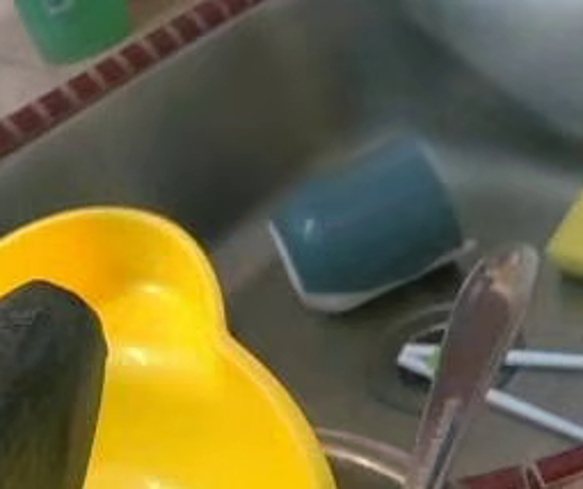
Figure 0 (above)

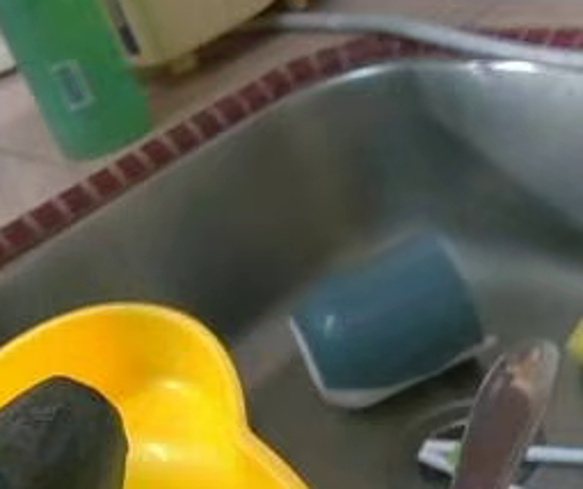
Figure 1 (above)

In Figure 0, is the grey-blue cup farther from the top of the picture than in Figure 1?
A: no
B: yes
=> A
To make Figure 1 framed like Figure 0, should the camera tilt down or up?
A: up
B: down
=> B
